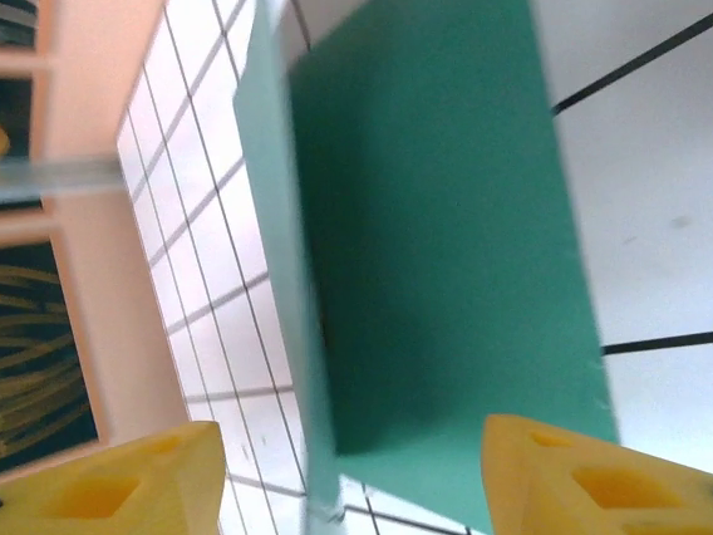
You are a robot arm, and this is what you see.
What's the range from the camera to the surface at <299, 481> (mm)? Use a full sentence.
The depth of the surface at <299, 481> is 458 millimetres.

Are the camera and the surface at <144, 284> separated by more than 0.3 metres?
yep

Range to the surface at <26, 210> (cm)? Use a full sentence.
The surface at <26, 210> lies at roughly 71.6 centimetres from the camera.

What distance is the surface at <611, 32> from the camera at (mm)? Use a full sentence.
From where the picture was taken, the surface at <611, 32> is about 182 millimetres away.

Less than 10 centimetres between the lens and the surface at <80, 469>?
yep

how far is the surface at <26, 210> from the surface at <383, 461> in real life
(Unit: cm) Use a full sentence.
The distance of the surface at <383, 461> from the surface at <26, 210> is about 66.8 centimetres.

